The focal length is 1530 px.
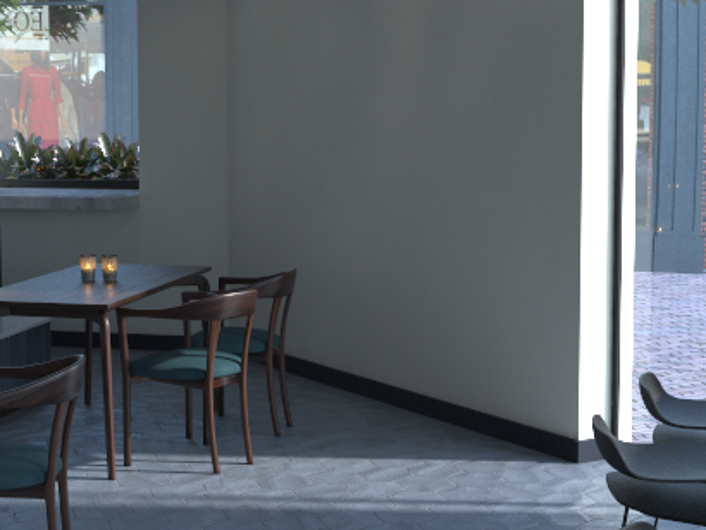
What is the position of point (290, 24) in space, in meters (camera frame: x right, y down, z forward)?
(-0.36, -1.39, 8.77)

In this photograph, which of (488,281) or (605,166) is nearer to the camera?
(605,166)

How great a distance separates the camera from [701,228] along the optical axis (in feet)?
21.2

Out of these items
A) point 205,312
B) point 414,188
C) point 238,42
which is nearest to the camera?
point 205,312

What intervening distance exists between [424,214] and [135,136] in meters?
3.07

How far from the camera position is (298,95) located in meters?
8.75

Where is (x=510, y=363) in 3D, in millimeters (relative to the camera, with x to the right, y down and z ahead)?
(738, 464, 7253)

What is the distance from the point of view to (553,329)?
6.97 metres

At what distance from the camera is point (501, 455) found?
7.02m

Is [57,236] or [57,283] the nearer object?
[57,283]

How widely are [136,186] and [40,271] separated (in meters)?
0.87

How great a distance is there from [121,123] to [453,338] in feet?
11.6

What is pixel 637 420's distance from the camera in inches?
270

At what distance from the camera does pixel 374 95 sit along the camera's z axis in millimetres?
8082

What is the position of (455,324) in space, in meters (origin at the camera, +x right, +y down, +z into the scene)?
(0.50, 0.29, 7.60)

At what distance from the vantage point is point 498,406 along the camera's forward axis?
735cm

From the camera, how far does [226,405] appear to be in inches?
318

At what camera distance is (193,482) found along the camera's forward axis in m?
6.49

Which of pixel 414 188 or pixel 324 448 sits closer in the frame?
pixel 324 448

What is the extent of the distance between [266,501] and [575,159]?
2.03m

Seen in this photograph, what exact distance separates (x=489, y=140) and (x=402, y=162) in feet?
2.45

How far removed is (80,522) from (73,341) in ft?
13.4

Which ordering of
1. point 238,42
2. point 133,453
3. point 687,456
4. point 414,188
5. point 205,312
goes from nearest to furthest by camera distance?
point 687,456 < point 205,312 < point 133,453 < point 414,188 < point 238,42
